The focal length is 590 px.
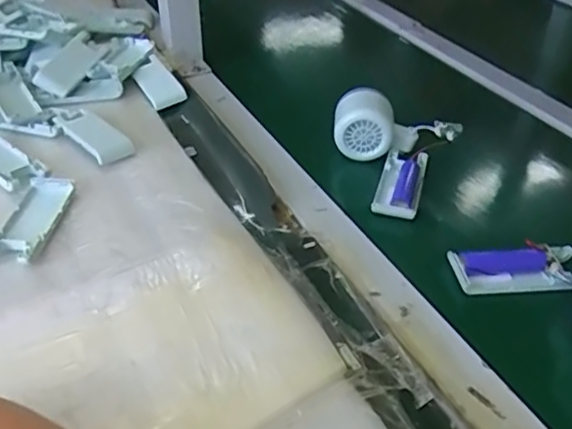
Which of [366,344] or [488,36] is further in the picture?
[488,36]

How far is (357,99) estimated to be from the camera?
1.951 feet

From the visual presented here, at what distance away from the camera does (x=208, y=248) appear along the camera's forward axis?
0.457m

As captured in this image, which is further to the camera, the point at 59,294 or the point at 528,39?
the point at 528,39

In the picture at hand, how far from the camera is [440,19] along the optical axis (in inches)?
50.56

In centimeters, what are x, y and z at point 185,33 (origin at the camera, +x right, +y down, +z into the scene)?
(-12.2, -22.1, 72.6)

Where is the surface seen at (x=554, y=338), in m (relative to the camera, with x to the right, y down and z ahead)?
(0.205, 0.095, 0.447)

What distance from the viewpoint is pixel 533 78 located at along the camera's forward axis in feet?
3.585

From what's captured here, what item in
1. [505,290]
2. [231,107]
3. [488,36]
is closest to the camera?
[505,290]

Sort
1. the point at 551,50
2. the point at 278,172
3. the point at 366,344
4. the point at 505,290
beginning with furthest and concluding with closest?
the point at 551,50
the point at 278,172
the point at 505,290
the point at 366,344

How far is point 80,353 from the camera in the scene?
0.378 m

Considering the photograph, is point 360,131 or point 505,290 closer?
point 505,290

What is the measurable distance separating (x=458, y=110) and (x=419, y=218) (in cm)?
119.2

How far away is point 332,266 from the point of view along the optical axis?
1.515ft

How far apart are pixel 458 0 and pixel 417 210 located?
88.7 cm

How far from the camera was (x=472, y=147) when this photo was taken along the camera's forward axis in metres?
1.635

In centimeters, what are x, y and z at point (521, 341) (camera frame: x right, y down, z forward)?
(18.3, 9.8, 45.6)

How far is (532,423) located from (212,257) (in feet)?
0.803

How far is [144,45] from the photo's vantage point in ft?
2.382

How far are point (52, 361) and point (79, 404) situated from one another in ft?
0.119

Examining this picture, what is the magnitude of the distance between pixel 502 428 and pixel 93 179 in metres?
0.396

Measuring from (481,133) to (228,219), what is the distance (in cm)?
125.6

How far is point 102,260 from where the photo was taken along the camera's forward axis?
45.1cm
